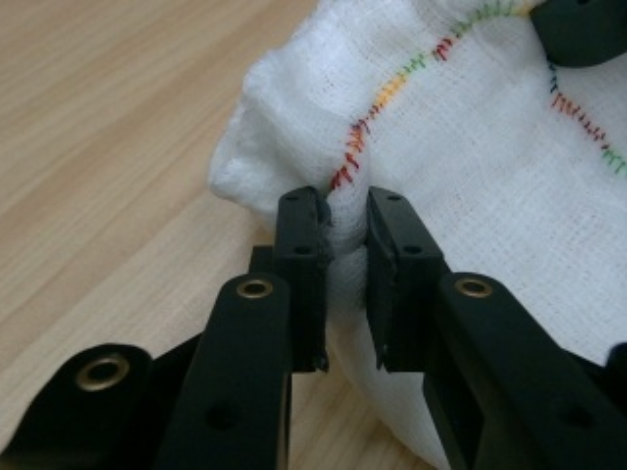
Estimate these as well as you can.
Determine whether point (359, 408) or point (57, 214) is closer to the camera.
point (359, 408)
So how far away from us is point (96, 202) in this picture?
about 14.7 centimeters
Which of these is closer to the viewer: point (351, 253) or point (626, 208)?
point (351, 253)
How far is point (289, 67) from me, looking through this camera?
about 9.7 centimeters
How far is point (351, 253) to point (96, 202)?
about 10.2 centimeters
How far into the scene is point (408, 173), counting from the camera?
about 10.0 centimeters
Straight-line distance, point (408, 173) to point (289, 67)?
about 3.7 centimeters
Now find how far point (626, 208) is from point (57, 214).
about 17.5 centimeters
